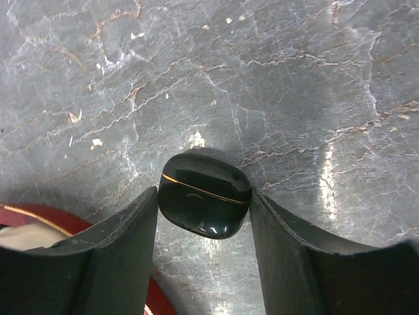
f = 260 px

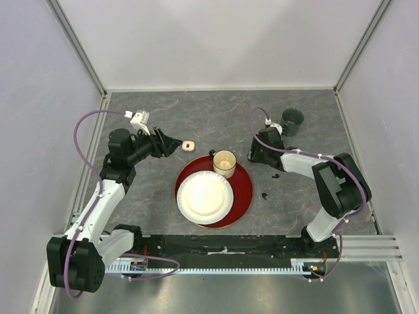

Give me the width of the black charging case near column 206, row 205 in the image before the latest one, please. about 50 mm
